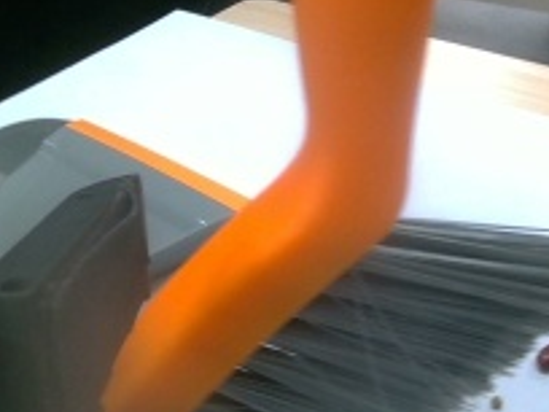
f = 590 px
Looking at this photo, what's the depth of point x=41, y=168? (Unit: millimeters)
389mm

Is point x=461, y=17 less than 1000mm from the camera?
no

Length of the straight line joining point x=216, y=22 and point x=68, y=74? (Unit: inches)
5.4in

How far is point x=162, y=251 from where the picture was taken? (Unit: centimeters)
30.0cm

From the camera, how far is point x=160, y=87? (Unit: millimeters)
458mm

